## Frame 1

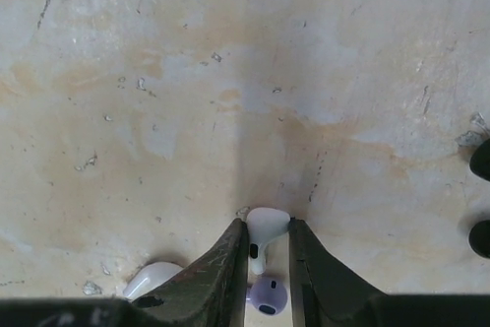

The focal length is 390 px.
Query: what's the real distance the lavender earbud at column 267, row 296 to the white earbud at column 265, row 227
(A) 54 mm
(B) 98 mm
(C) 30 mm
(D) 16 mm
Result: (C) 30 mm
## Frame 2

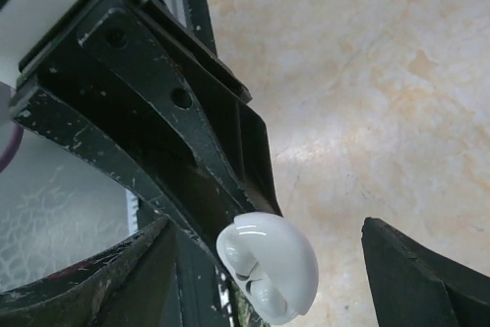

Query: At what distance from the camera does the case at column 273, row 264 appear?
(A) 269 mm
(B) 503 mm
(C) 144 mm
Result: (C) 144 mm
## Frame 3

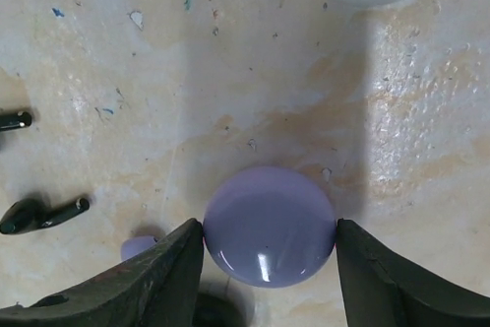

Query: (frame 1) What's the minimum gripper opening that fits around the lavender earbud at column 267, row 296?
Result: 15 mm
